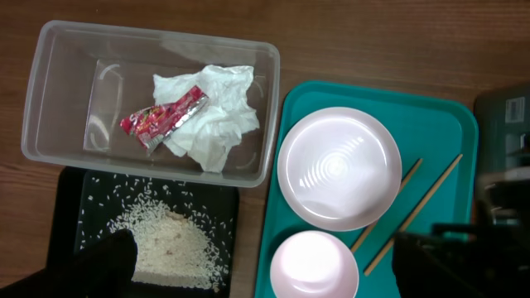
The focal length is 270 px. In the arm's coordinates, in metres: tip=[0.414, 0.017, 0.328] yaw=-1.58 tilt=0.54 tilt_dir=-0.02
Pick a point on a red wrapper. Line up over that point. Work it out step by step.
Red wrapper: pixel (157, 120)
Spot straight below the gripper: (264, 188)
Error right in the picture ≈ -0.161 m
Error up in the picture ≈ 0.103 m
Picture right, in the arm's axes = (cos(yaw), sin(yaw)) = (cos(-1.58), sin(-1.58)) = (-0.009, -1.000)
Picture up, in the arm's axes = (-sin(yaw), cos(yaw)) = (1.000, -0.009)
Move = error right × picture right + error up × picture up = -0.161 × (-0.009, -1.000) + 0.103 × (1.000, -0.009) = (0.104, 0.160) m
Target = tip + move = (0.414, 0.017) + (0.104, 0.160) = (0.518, 0.177) m
Distance to move = √(0.104² + 0.160²) = 0.191 m
Lined up before the move (within 0.02 m)? 0.191 ≥ 0.02, so no
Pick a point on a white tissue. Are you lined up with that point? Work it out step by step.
White tissue: pixel (207, 136)
Spot straight below the gripper: (264, 188)
Error right in the picture ≈ -0.088 m
Error up in the picture ≈ 0.079 m
Picture right, in the arm's axes = (cos(yaw), sin(yaw)) = (cos(-1.58), sin(-1.58)) = (-0.009, -1.000)
Picture up, in the arm's axes = (-sin(yaw), cos(yaw)) = (1.000, -0.009)
Move = error right × picture right + error up × picture up = -0.088 × (-0.009, -1.000) + 0.079 × (1.000, -0.009) = (0.080, 0.087) m
Target = tip + move = (0.414, 0.017) + (0.080, 0.087) = (0.494, 0.104) m
Distance to move = √(0.080² + 0.087²) = 0.118 m
Lined up (within 0.02 m)? 0.118 ≥ 0.02, so no
